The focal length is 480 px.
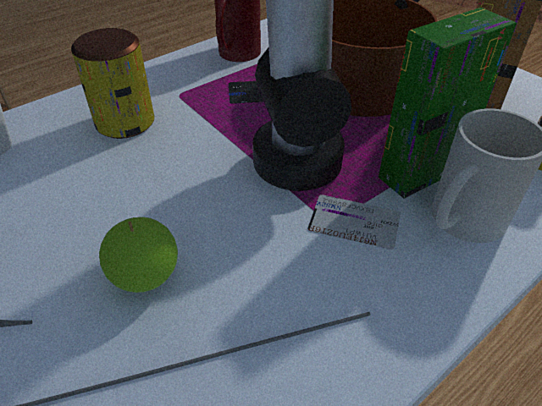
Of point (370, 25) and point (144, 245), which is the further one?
point (370, 25)

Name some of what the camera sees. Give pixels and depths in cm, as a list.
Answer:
- mug (238,29): 68.8 cm
- box (440,93): 42.8 cm
- can (114,81): 53.1 cm

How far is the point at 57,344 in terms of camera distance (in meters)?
0.39

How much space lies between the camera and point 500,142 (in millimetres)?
466

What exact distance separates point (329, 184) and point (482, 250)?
0.17 metres

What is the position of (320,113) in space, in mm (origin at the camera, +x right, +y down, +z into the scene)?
(47, -85, 460)

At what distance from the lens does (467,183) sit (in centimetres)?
43.0

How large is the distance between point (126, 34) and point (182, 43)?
2.38 metres

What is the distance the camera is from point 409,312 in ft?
1.35

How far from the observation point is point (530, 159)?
1.301ft

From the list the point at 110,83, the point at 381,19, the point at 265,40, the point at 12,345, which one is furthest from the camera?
the point at 265,40

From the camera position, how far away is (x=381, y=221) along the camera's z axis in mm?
487

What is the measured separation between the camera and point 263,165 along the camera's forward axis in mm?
512

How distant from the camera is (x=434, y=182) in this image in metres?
0.53

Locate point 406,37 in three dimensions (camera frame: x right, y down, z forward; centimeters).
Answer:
(19.1, -23.4, 68.0)

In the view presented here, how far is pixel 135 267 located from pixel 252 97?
33.9cm

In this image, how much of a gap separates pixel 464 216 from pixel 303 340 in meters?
0.19

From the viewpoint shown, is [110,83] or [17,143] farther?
[17,143]
